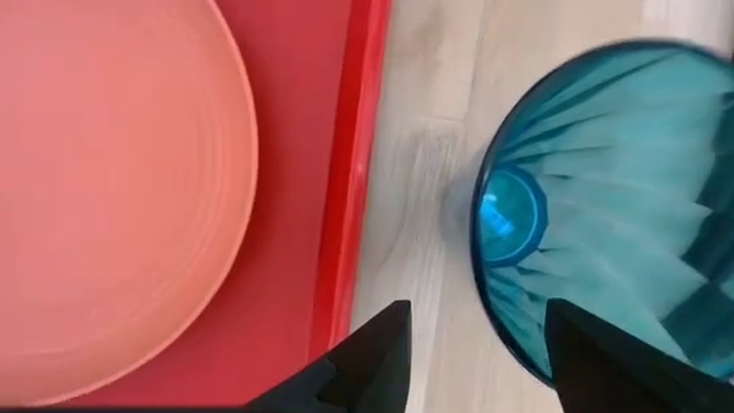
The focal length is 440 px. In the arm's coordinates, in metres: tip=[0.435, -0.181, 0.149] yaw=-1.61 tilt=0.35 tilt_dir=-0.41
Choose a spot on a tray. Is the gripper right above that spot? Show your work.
Tray: pixel (272, 322)
Going straight down, the gripper lands at: (419, 267)
Offset right in the image ≈ -0.082 m
Offset up in the image ≈ -0.030 m
Image right, in the arm's axes = (cos(yaw), sin(yaw)) = (cos(-1.61), sin(-1.61)) = (-0.039, -0.999)
Image up, in the arm's axes = (-sin(yaw), cos(yaw)) = (0.999, -0.039)
Move = offset right · image right + offset up · image up = -0.082 · (-0.039, -0.999) + (-0.030) · (0.999, -0.039) = (-0.027, 0.083) m
Goal = tip + move = (0.435, -0.181) + (-0.027, 0.083) = (0.408, -0.098) m
Length of the move = √((-0.027)² + 0.083²) = 0.087 m
Lined up (within 0.02 m)? 0.087 ≥ 0.02, so no
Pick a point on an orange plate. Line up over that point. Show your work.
Orange plate: pixel (129, 141)
Going straight down, the gripper lands at: (419, 267)
Offset right in the image ≈ -0.150 m
Offset up in the image ≈ 0.065 m
Image right, in the arm's axes = (cos(yaw), sin(yaw)) = (cos(-1.61), sin(-1.61)) = (-0.039, -0.999)
Image up, in the arm's axes = (-sin(yaw), cos(yaw)) = (0.999, -0.039)
Move = offset right · image right + offset up · image up = -0.150 · (-0.039, -0.999) + 0.065 · (0.999, -0.039) = (0.071, 0.147) m
Goal = tip + move = (0.435, -0.181) + (0.071, 0.147) = (0.506, -0.034) m
Length of the move = √(0.071² + 0.147²) = 0.163 m
Lined up already (within 0.02 m)? 0.163 ≥ 0.02, so no
